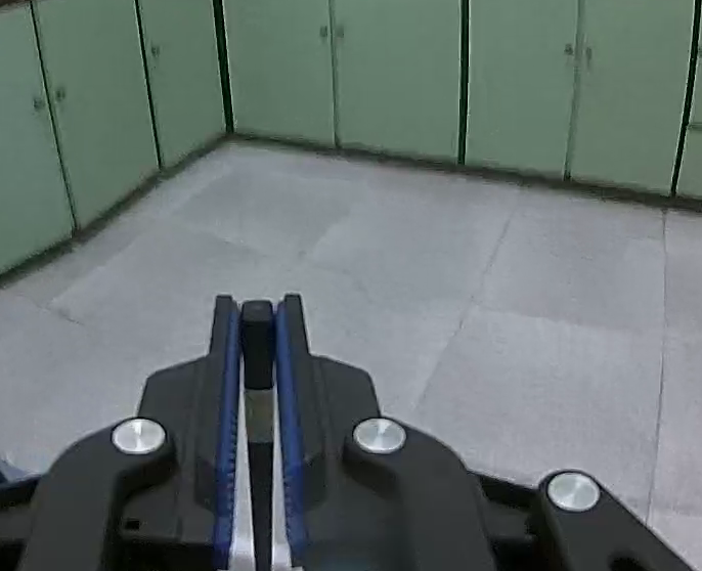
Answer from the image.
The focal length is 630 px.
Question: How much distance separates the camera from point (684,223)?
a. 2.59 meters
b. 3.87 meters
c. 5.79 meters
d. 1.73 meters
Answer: d.

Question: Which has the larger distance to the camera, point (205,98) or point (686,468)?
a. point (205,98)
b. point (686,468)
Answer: a.

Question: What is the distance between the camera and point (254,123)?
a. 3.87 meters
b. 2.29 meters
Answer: b.

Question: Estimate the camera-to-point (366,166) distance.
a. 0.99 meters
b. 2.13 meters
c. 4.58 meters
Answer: b.

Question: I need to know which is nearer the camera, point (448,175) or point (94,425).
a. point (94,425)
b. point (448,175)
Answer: a.

